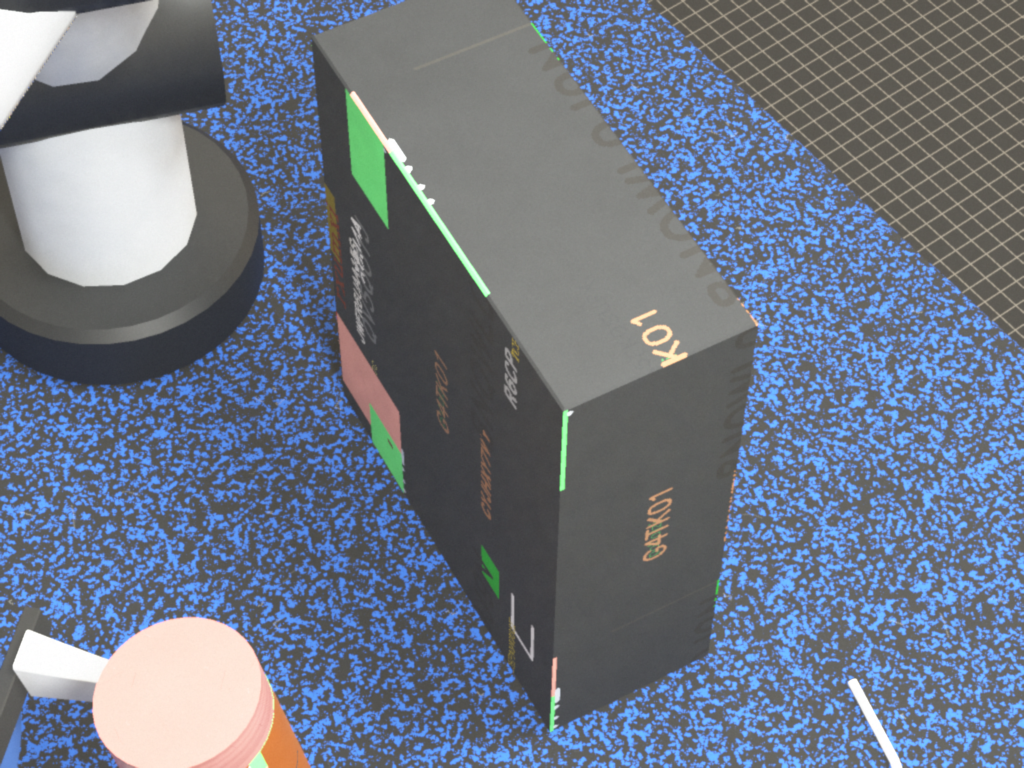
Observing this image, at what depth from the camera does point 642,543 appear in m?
0.76

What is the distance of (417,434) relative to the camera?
843 mm

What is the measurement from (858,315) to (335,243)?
232 millimetres

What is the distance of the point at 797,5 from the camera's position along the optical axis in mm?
2339

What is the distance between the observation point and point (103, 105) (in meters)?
0.82

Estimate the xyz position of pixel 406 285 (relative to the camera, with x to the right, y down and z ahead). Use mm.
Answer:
(-35, -32, 776)

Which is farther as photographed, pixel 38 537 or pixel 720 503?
pixel 38 537

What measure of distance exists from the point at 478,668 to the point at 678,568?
10.3 centimetres

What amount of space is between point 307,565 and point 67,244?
0.15 m

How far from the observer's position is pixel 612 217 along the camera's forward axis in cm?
71.6

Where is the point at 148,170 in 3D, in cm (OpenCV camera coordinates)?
(-13.5, -7.9, 87.2)

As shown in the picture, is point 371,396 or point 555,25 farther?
point 555,25

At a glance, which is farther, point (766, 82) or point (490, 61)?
point (766, 82)

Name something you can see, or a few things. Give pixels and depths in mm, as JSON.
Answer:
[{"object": "box", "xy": [531, 345], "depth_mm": 688}]

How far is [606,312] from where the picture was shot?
69.5cm

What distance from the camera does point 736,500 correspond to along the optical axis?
0.90 meters

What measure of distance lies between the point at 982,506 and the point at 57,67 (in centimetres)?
38.2

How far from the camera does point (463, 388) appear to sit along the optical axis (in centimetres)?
76.2
